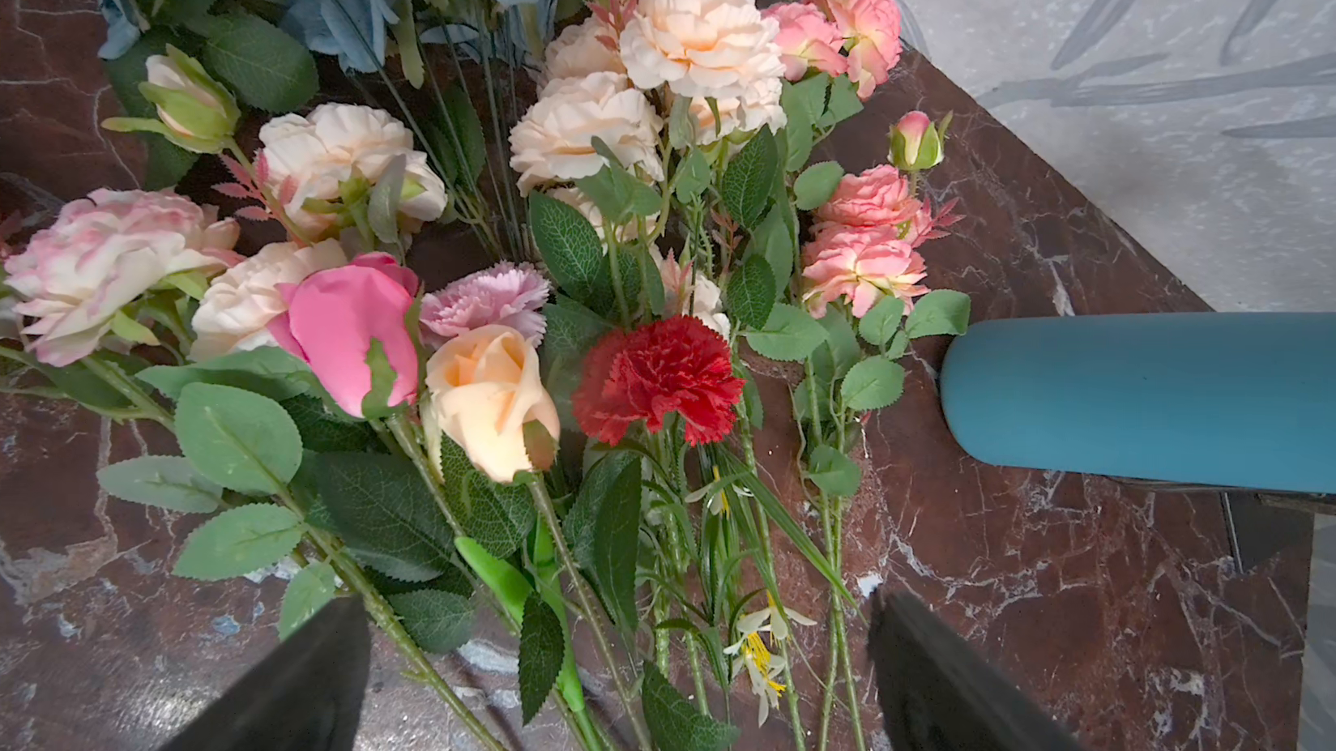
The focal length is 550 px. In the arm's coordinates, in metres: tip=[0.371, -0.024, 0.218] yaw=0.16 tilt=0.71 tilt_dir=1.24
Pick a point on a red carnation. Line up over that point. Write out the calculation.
Red carnation: pixel (658, 370)
Going straight down, the gripper lands at: (492, 493)
Offset right in the picture ≈ 0.060 m
Offset up in the picture ≈ 0.047 m
Picture right, in the arm's axes = (cos(yaw), sin(yaw)) = (cos(0.16), sin(0.16)) = (0.987, 0.159)
Picture up, in the arm's axes = (-sin(yaw), cos(yaw)) = (-0.159, 0.987)
Move = offset right × picture right + offset up × picture up = 0.060 × (0.987, 0.159) + 0.047 × (-0.159, 0.987) = (0.052, 0.056) m
New position = tip + move = (0.371, -0.024) + (0.052, 0.056) = (0.423, 0.032) m
Length of the move = √(0.052² + 0.056²) = 0.076 m
Lined up before the move (within 0.02 m)? 0.076 ≥ 0.02, so no
